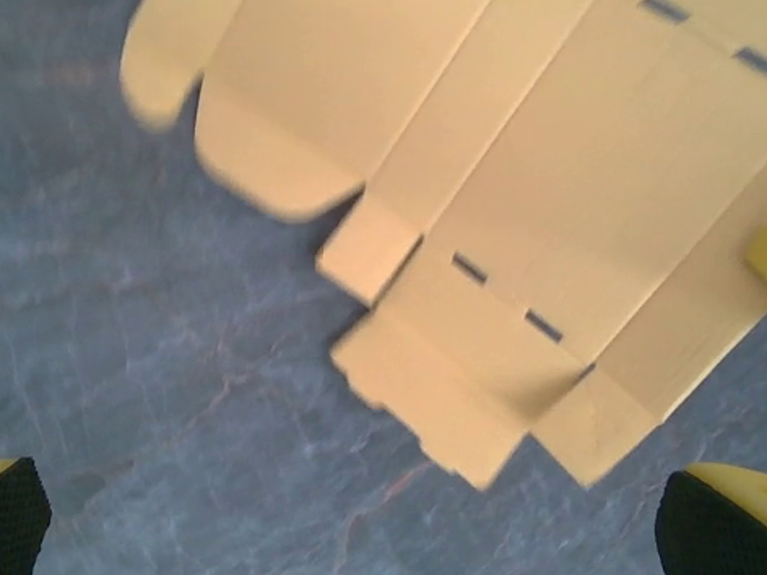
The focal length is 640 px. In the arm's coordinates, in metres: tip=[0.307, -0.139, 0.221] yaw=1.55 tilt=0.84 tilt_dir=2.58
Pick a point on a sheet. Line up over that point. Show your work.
Sheet: at (532, 108)
Spot straight below the gripper: (110, 441)
Gap right in the image ≈ 0.154 m
Gap up in the image ≈ 0.144 m
Image right, in the arm's axes = (cos(yaw), sin(yaw)) = (cos(1.55), sin(1.55)) = (0.021, 1.000)
Image up, in the arm's axes = (-sin(yaw), cos(yaw)) = (-1.000, 0.021)
Move = gap right * image right + gap up * image up = 0.154 * (0.021, 1.000) + 0.144 * (-1.000, 0.021) = (-0.141, 0.157) m
Target = tip + move = (0.307, -0.139) + (-0.141, 0.157) = (0.166, 0.018) m
Distance to move = sqrt((-0.141)^2 + 0.157^2) = 0.211 m
Lined up to begin with (within 0.02 m)? 0.211 >= 0.02, so no
